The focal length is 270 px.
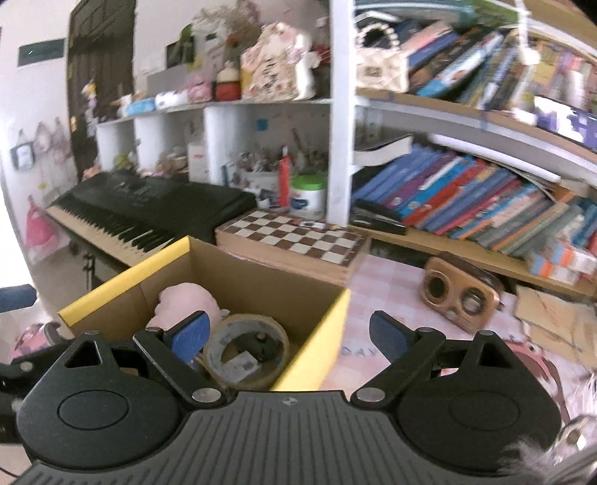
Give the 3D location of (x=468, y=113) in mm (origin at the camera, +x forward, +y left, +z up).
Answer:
(371, -316, 236)

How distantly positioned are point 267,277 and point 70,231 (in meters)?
0.741

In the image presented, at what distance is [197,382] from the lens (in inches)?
2.37

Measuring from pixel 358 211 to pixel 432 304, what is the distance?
0.271m

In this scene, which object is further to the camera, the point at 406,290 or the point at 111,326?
the point at 406,290

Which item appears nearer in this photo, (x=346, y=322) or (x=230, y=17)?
(x=346, y=322)

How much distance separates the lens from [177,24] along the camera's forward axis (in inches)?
32.55

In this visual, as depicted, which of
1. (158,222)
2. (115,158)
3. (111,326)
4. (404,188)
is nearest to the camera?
(111,326)

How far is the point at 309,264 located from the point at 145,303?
269mm

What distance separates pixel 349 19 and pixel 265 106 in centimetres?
51.4

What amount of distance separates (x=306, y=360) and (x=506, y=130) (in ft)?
1.902

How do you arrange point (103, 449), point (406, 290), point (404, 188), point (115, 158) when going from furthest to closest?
point (115, 158)
point (404, 188)
point (406, 290)
point (103, 449)

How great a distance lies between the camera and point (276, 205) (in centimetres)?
73.6

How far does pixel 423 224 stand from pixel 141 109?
1010mm

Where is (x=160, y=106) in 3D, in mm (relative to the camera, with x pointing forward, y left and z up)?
(767, 421, 467)

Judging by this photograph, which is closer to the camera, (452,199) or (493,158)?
(493,158)

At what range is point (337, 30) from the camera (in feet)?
1.285

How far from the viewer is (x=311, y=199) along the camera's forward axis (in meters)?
0.661

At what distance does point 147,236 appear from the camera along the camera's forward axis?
1.927 feet

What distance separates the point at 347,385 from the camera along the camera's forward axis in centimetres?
29.5

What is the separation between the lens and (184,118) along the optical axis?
102.2 centimetres

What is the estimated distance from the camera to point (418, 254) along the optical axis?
55.9cm

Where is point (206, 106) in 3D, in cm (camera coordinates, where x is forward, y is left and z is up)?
(68.0, 22.6, 39.2)
